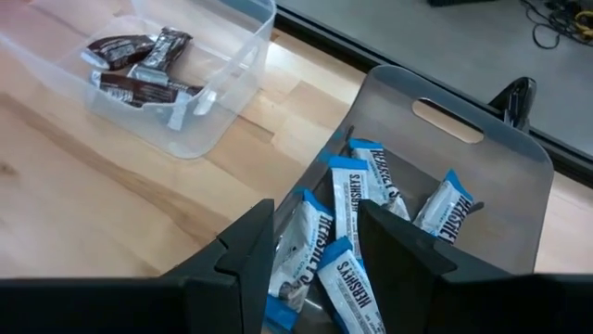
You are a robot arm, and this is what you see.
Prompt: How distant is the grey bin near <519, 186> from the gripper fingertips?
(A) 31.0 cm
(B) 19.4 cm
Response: B

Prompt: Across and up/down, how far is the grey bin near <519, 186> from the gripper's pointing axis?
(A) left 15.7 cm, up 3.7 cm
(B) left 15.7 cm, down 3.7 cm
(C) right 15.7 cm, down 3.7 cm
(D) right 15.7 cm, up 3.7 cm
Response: C

